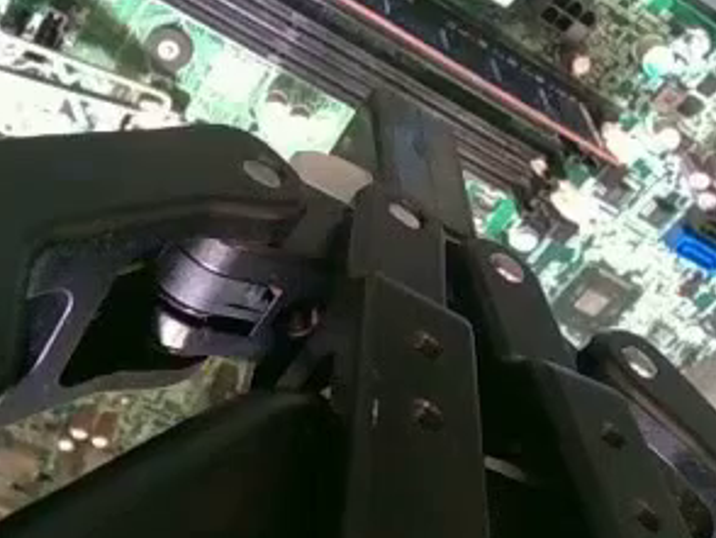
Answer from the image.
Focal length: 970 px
[request] please estimate depth for point (405, 74)
Use inches.
[reply] 9.5
[request] Which is the more distant of point (281, 1) and point (322, 475)?
[reply] point (281, 1)
[request] When you look at this picture and think about how far things are from the camera, which would you say is nearer, point (468, 3) or point (315, 497)?
[reply] point (315, 497)
[request] How much is the distance from point (395, 264) to point (519, 517) (inches)?
[reply] 1.3
[request] Report the depth value at point (395, 264). Use inches.
[reply] 4.4
